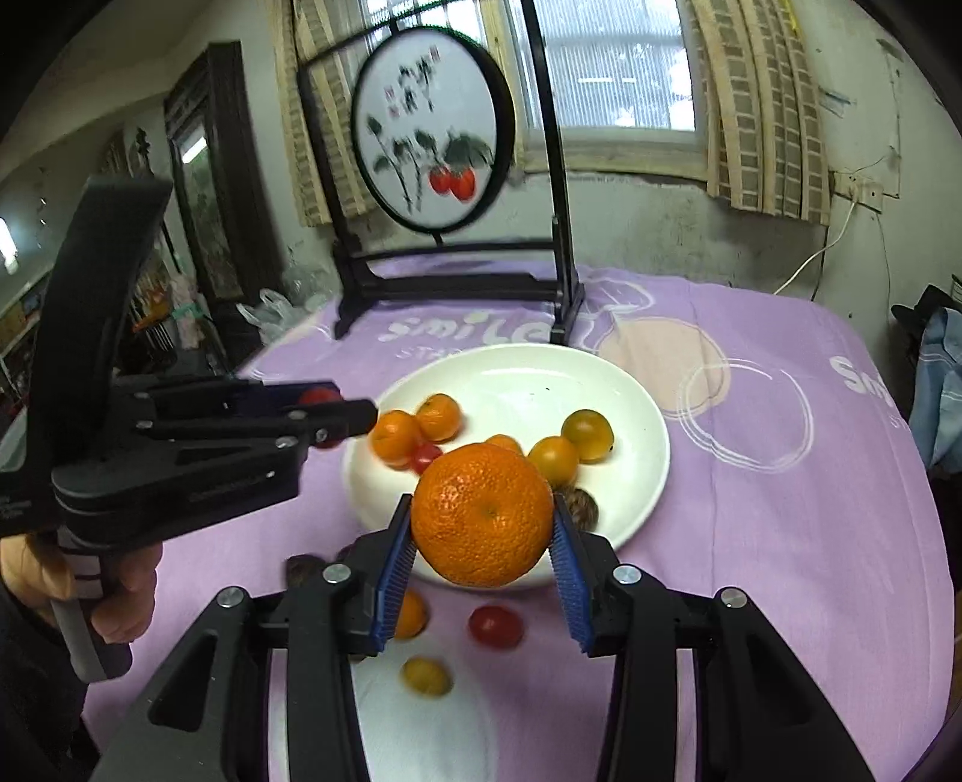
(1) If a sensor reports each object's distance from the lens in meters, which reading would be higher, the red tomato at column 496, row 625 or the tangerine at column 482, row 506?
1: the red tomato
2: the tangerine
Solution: 1
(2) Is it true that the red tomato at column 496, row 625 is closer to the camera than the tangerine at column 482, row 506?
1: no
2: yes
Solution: 1
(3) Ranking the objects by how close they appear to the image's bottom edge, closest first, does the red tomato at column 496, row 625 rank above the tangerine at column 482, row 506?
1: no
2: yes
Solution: 2
